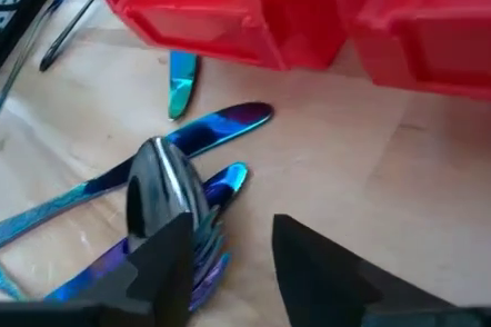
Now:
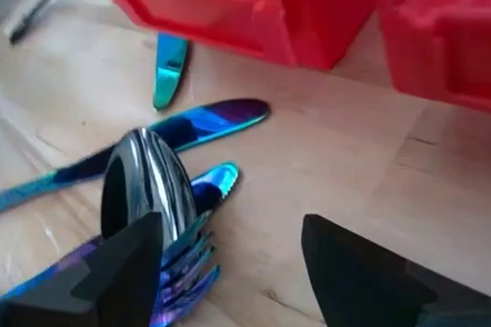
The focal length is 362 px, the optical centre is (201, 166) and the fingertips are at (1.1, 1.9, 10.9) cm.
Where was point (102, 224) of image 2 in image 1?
[129, 227]
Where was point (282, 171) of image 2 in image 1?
[286, 166]
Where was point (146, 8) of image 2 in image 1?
[155, 29]
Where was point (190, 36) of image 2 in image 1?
[195, 50]
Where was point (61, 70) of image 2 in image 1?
[86, 90]
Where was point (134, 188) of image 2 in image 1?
[154, 192]
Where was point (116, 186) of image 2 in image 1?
[138, 191]
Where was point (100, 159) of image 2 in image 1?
[123, 168]
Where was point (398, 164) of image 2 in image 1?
[390, 150]
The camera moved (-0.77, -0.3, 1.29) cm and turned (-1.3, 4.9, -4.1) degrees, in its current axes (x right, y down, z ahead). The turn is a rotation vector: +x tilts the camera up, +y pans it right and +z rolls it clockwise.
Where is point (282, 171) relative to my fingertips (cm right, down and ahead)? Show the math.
In image 1: (286, 166)
Lens distortion: small
With the camera's turn undone = (286, 166) rotated by (1.3, -4.9, 4.1) degrees = (254, 163)
Shift in x = 254 − 282 = -28 px
Pixels from centre = 254 − 201 = 53 px
Depth = (focal length × move right − pixels from centre × move ahead) / shift = (362 × (-0.77) − 53 × 1.29) / (-28) = (-278.74 − 68.37) / (-28) = -347.11 / (-28) = 12.4 cm
Right of the camera = (x − centre x) × depth / focal length = (282 − 201) × 12.4 / 362 = 2.8 cm
Down from the camera = (y − centre y) × depth / focal length = (171 − 166) × 12.4 / 362 = 0.2 cm
Offset = (right, down, depth) − fingertips = (2.8, 0.2, 12.4) − (1.1, 1.9, 10.9) = (1.7, -1.7, 1.5) cm
Between the fingers? no
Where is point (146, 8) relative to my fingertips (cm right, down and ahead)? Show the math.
In image 1: (155, 29)
Lens distortion: small
With the camera's turn undone = (155, 29) rotated by (1.3, -4.9, 4.1) degrees = (133, 13)
Shift in x = 133 − 146 = -13 px
Pixels from centre = 133 − 201 = -68 px
Depth = (focal length × move right − pixels from centre × move ahead) / shift = (362 × (-0.77) − (-68) × 1.29) / (-13) = (-278.74 − (-87.72)) / (-13) = -191.02 / (-13) = 14.7 cm
Right of the camera = (x − centre x) × depth / focal length = (146 − 201) × 14.7 / 362 = -2.2 cm
Down from the camera = (y − centre y) × depth / focal length = (8 − 166) × 14.7 / 362 = -6.4 cm
Offset = (right, down, depth) − fingertips = (-2.2, -6.4, 14.7) − (1.1, 1.9, 10.9) = (-3.3, -8.3, 3.8) cm
Between the fingers? no
